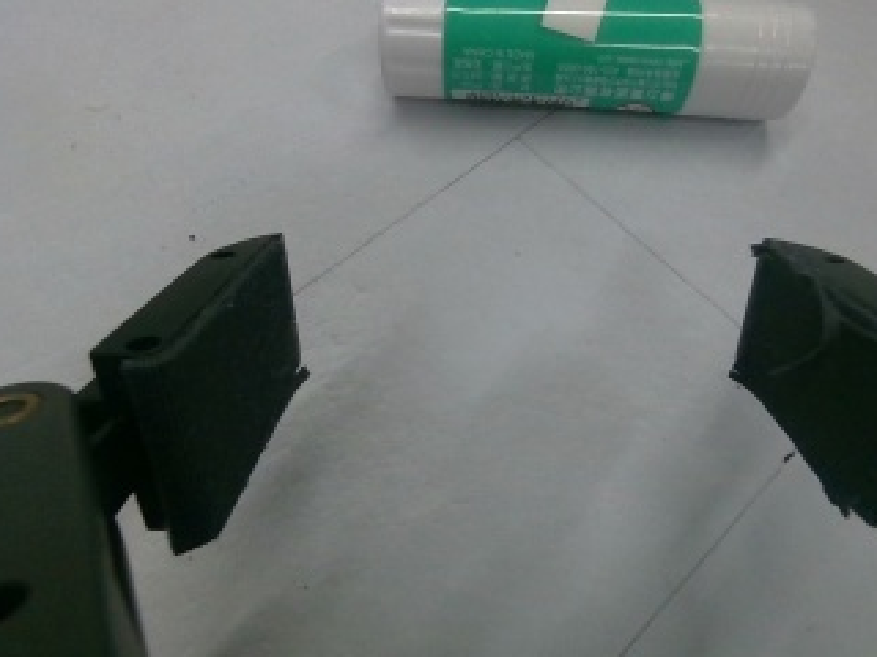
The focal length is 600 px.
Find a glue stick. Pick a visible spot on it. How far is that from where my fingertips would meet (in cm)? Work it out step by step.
Where the fingertips would meet: pixel (506, 303), depth ≈ 10.8 cm
Glue stick: pixel (702, 58), depth ≈ 12.8 cm
Forward = object depth − fingertip depth = 12.8 − 10.8 = 2.0 cm
Right of the fingertips ≈ 4.4 cm
Down from the fingertips ≈ -5.4 cm
Straight-line distance = √(forward² + right² + down²) = √(2.0² + 4.4² + (-5.4)²) = 7.2 cm
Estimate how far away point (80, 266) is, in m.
0.128
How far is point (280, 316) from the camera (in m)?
0.095
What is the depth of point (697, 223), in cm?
13.6
